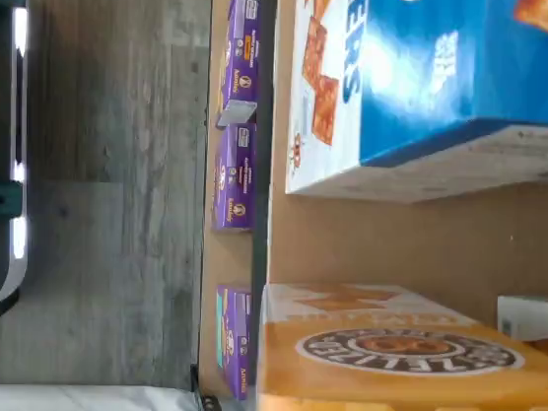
- what depth is pixel (116, 205) at
Report lengths in m.
- 1.022 m
- In terms of distance from the camera, by what margin does pixel (48, 333) exceed pixel (218, 182), in m?
- 0.133 m
- How far off is pixel (489, 150) from whoever took this picture, in m?
- 0.163 m
- Pixel (63, 332) — depth, in m?
- 0.991 m
- Between pixel (252, 98) and pixel (538, 24), what's closest to the camera?
- Pixel (538, 24)
